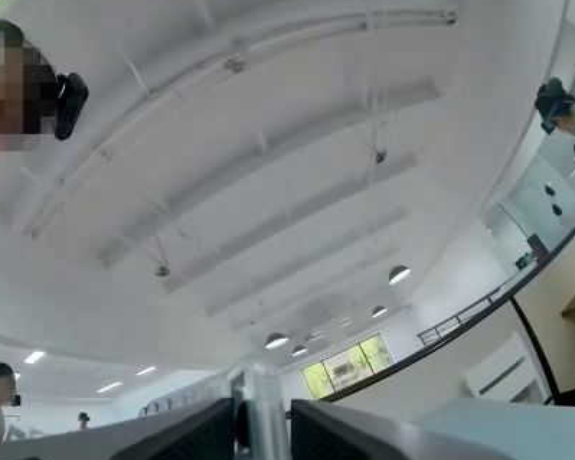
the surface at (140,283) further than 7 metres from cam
no
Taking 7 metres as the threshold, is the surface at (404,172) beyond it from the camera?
no
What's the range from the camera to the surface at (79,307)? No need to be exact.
1.8 metres
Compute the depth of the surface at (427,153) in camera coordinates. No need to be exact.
3.8 metres
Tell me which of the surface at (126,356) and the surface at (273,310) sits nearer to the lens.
the surface at (126,356)
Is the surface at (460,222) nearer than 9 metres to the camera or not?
yes
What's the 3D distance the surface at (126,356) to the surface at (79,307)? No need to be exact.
0.9 metres
